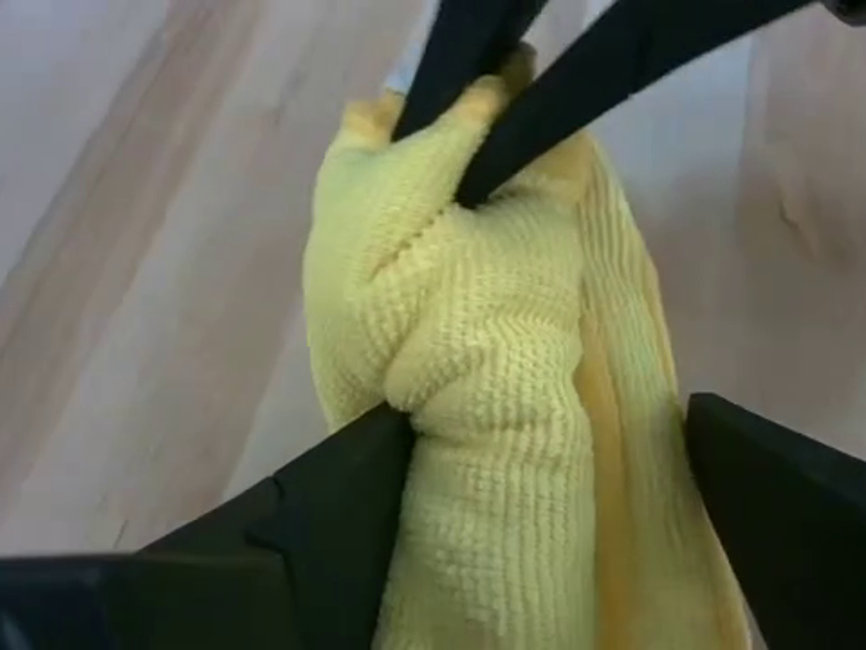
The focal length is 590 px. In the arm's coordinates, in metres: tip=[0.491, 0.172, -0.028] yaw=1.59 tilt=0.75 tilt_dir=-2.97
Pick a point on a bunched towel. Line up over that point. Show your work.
Bunched towel: pixel (475, 362)
Spot straight below the gripper: (565, 424)
Error right in the image ~ -0.012 m
Error up in the image ~ 0.003 m
Image right, in the arm's axes = (cos(yaw), sin(yaw)) = (cos(1.59), sin(1.59)) = (-0.019, 1.000)
Image up, in the arm's axes = (-sin(yaw), cos(yaw)) = (-1.000, -0.019)
Move = error right * image right + error up * image up = -0.012 * (-0.019, 1.000) + 0.003 * (-1.000, -0.019) = (-0.003, -0.012) m
Goal = tip + move = (0.491, 0.172) + (-0.003, -0.012) = (0.488, 0.160) m
Distance to move = sqrt((-0.003)**2 + (-0.012)**2) = 0.012 m
Lined up before moving (within 0.02 m)? 0.012 < 0.02, so yes
